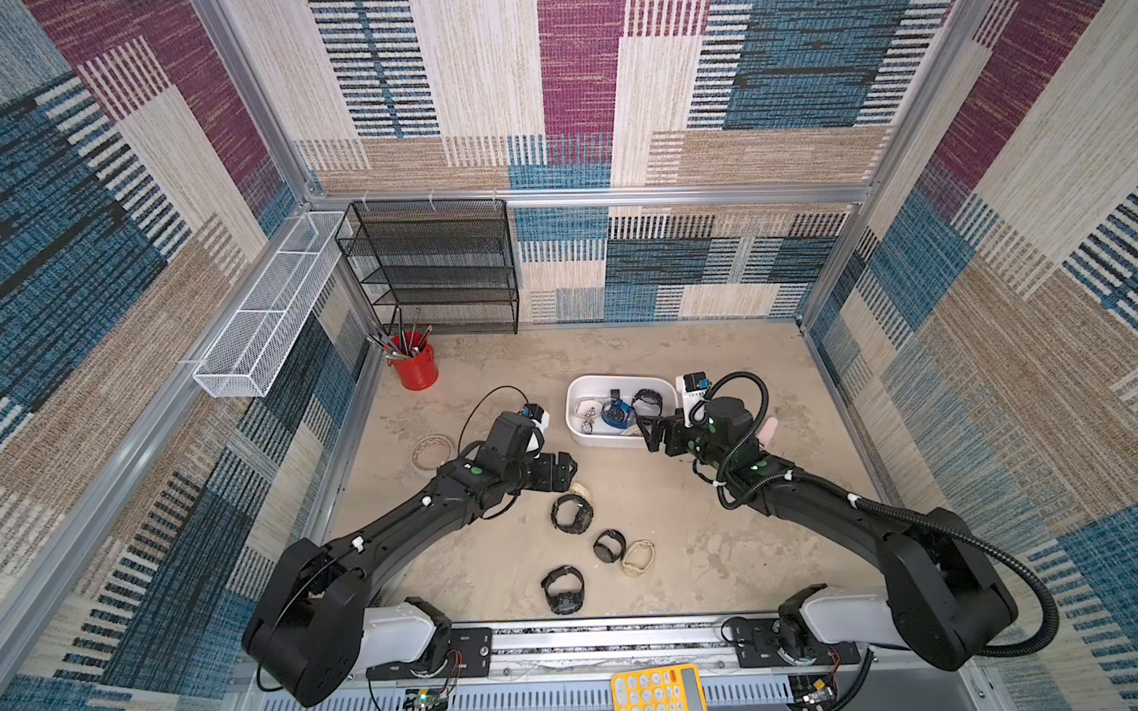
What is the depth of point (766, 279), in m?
1.176
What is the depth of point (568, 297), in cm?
119.9
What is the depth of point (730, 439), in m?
0.674
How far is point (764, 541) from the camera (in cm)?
86.9
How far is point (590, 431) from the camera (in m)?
1.009
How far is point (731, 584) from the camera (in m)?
0.823
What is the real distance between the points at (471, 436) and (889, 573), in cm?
79.2
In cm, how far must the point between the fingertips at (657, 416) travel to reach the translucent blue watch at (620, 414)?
16.7
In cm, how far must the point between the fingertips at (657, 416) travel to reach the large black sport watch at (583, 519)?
24.4
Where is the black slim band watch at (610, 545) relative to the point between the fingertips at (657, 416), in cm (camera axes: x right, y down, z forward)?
-9.4, 24.8, -1.7
